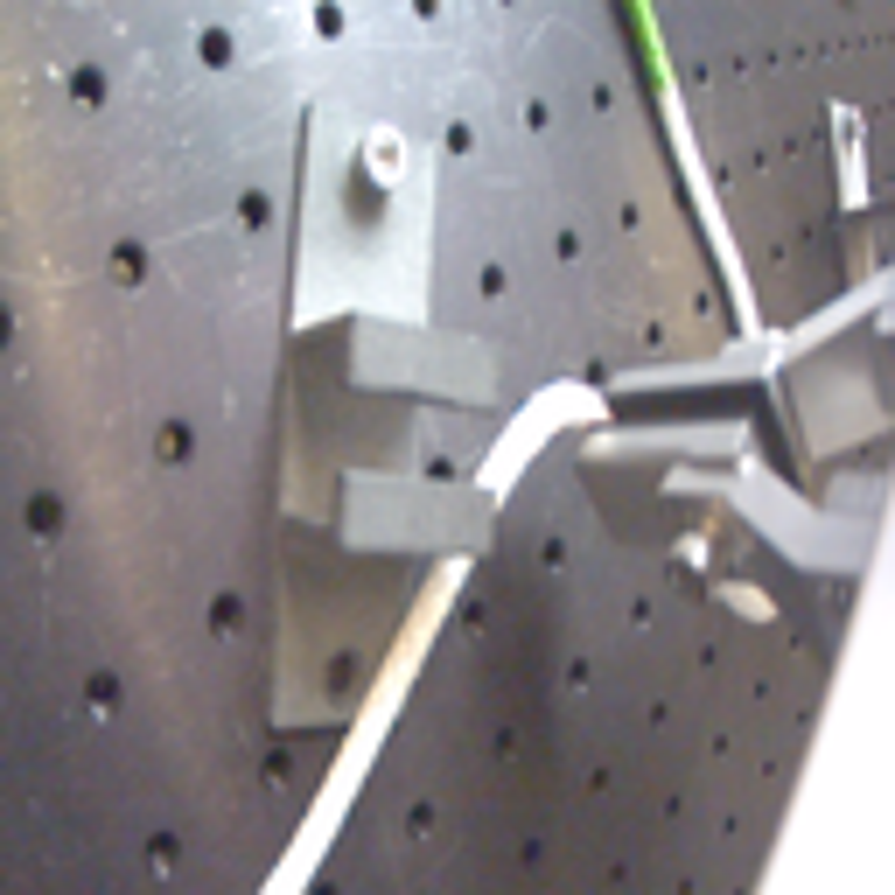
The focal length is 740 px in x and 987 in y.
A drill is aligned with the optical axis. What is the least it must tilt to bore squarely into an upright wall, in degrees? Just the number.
55

